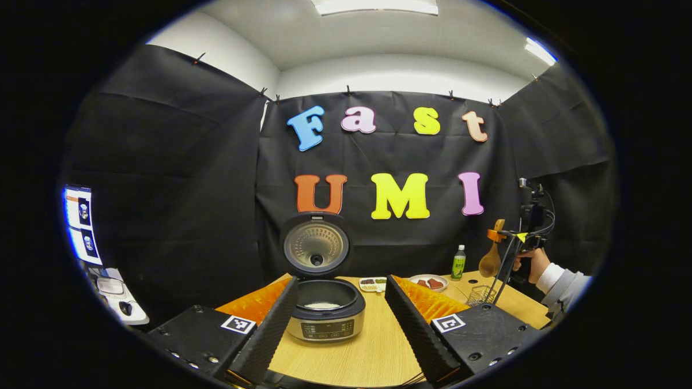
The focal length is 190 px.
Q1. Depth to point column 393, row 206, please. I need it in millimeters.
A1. approx. 1018 mm

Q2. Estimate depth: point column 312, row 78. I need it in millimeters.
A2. approx. 1591 mm

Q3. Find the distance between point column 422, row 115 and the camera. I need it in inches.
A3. approx. 40.7 in

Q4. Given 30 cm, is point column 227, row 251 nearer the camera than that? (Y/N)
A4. N

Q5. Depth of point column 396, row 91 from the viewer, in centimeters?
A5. approx. 106.8 cm

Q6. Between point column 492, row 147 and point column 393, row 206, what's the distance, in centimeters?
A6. approx. 86.7 cm

